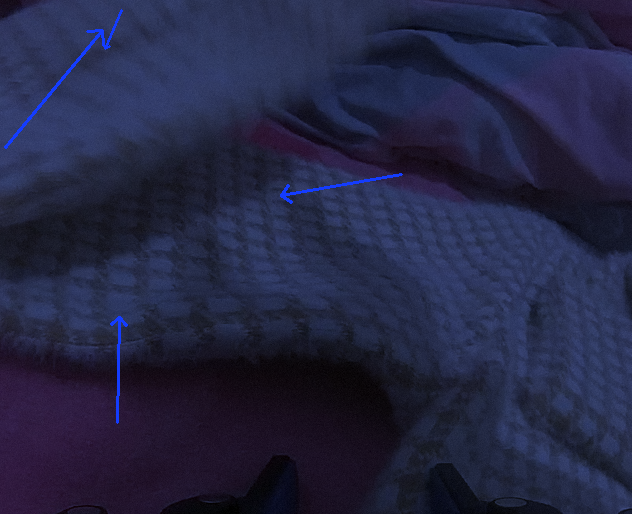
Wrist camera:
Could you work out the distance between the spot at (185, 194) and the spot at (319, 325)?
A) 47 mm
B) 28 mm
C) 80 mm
C) 80 mm
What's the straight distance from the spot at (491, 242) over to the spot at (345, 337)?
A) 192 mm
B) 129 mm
B) 129 mm
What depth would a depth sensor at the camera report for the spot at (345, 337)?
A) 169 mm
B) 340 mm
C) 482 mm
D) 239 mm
A) 169 mm
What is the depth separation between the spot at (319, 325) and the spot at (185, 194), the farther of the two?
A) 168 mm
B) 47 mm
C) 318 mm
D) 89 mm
B) 47 mm
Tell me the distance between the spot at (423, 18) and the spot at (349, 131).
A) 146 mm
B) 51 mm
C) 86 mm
C) 86 mm
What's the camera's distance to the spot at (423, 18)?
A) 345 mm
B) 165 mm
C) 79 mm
A) 345 mm
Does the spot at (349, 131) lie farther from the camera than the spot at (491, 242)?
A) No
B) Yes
B) Yes
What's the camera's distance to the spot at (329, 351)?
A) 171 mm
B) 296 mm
A) 171 mm
